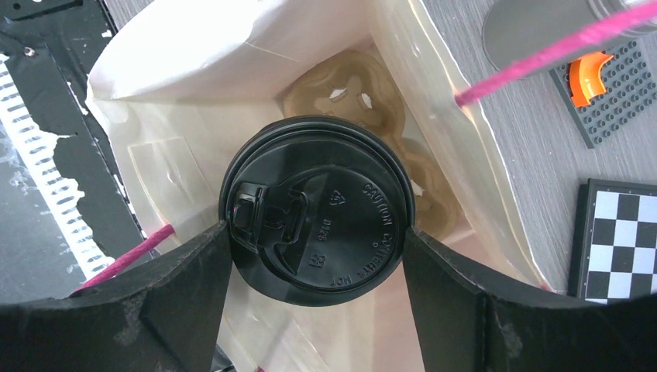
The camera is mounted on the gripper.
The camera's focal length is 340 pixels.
The real width of the black lid is roughly 7.7 cm.
The black lid is at a depth of 14.1 cm.
